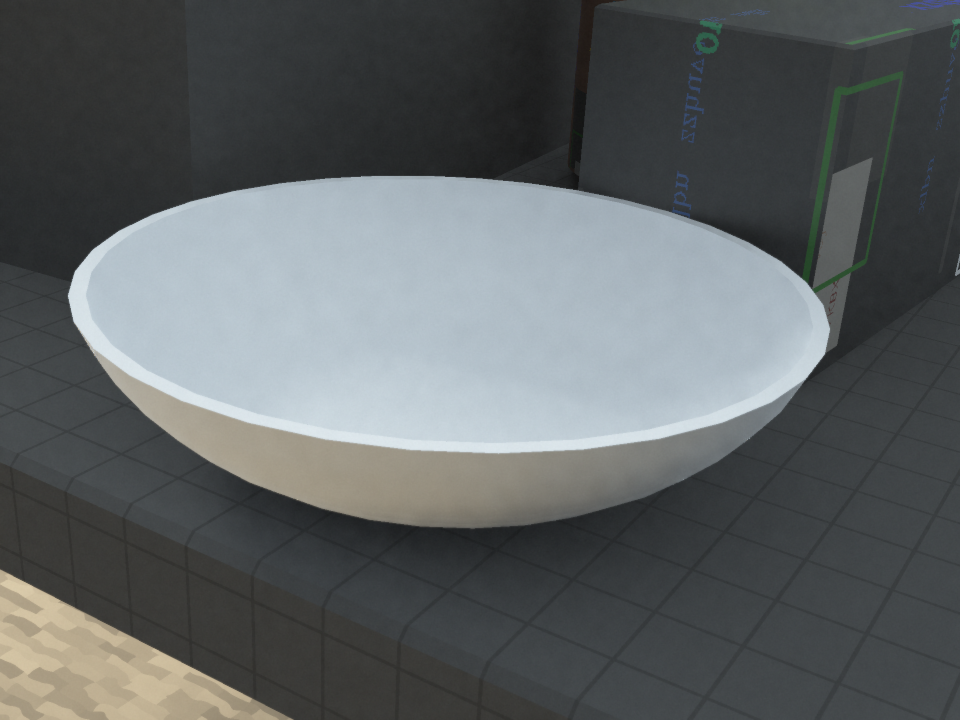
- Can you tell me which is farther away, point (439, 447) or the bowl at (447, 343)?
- The bowl at (447, 343)
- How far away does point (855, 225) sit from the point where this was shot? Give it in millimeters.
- 278 millimetres
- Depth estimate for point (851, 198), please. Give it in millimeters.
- 271 millimetres
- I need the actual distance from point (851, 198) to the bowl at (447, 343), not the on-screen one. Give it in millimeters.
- 96 millimetres
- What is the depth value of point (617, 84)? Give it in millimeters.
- 284 millimetres
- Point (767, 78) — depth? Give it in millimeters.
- 261 millimetres
